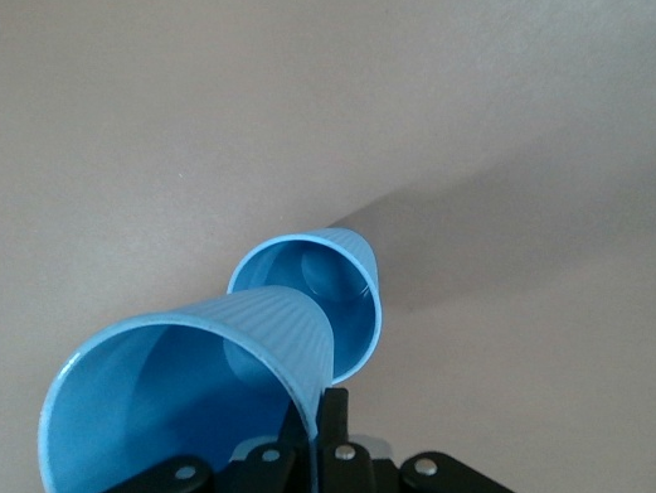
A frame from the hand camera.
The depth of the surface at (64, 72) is 0.364m.
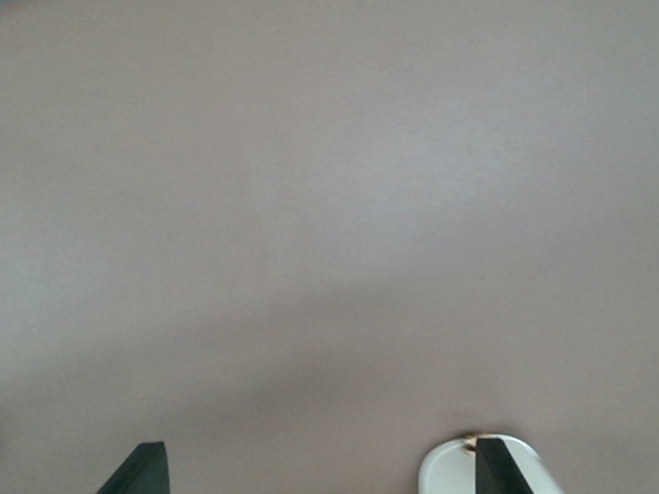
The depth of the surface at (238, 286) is 0.601m.
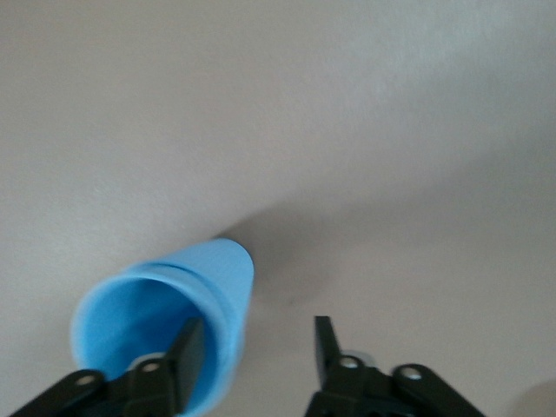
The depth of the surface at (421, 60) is 0.250m.
